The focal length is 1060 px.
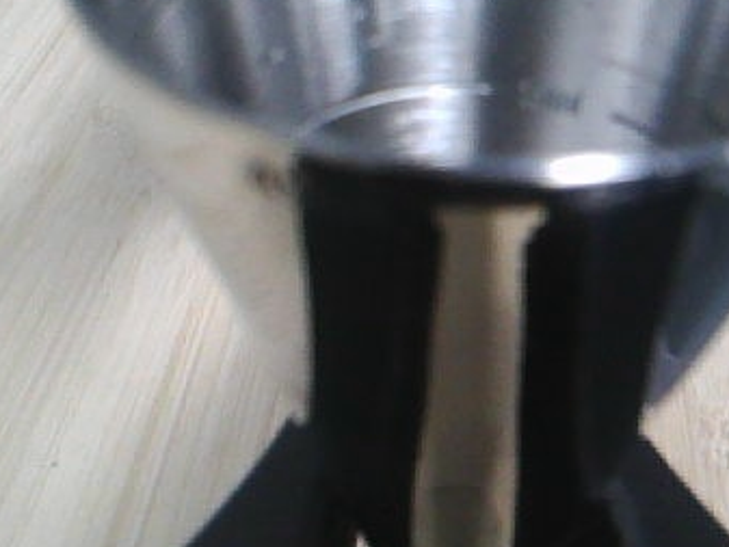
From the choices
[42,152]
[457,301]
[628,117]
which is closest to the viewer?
[457,301]

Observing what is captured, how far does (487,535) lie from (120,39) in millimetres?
43

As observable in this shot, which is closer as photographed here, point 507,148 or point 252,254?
point 252,254

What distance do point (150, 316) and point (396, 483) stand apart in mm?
156

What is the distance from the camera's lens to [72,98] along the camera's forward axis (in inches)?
10.80

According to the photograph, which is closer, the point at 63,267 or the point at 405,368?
the point at 405,368

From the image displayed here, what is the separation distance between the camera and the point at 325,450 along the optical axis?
3.11 inches

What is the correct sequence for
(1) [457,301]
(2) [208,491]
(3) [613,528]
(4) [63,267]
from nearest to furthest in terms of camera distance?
1. (1) [457,301]
2. (3) [613,528]
3. (2) [208,491]
4. (4) [63,267]

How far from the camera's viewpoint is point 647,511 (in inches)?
3.16

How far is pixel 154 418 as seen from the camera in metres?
0.206

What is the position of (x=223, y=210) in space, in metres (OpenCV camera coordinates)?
(-0.008, -0.004, 0.060)

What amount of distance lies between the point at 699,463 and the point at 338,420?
14.9 cm

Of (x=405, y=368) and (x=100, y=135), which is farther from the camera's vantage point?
(x=100, y=135)

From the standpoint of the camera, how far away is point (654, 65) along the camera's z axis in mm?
99

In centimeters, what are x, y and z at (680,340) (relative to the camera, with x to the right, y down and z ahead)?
(2.0, 0.4, 6.6)

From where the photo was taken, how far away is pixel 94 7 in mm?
72

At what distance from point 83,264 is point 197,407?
1.81 inches

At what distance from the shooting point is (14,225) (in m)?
0.240

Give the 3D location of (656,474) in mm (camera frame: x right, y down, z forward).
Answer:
(23, 16, 86)

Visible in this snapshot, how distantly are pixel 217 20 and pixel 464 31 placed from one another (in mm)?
27

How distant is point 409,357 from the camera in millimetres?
61

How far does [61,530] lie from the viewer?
0.189 m

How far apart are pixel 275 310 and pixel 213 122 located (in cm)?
1.5
